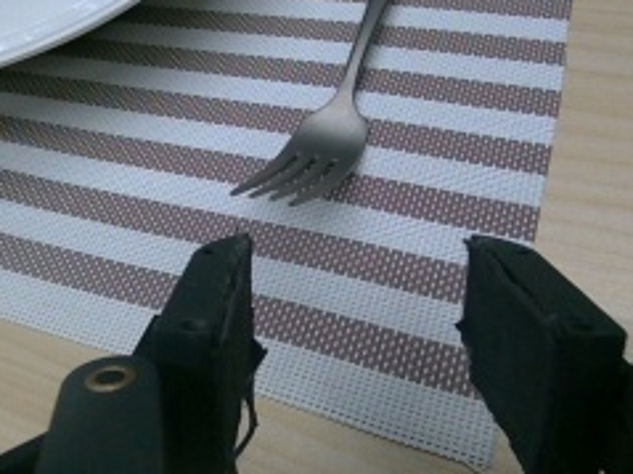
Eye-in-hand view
The spot at (83, 104) lies at roughly 20.9 centimetres from the camera.
The spot at (279, 123) appears at a camera distance of 19.0 centimetres.
A straight line from the spot at (279, 123) to the spot at (115, 409) would be 13.9 centimetres long.
